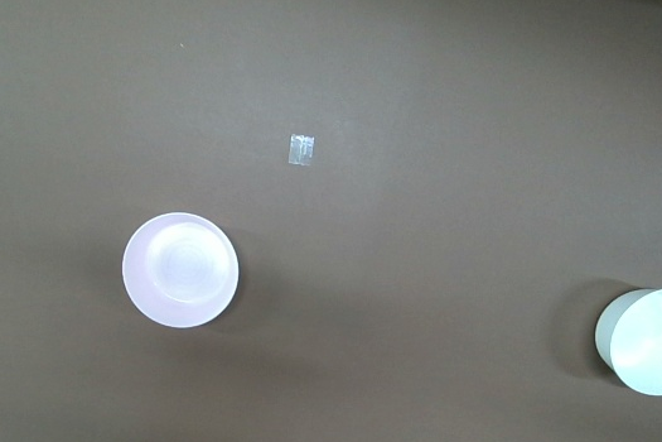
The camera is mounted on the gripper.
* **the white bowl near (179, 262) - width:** 12 centimetres
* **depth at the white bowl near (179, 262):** 54 centimetres
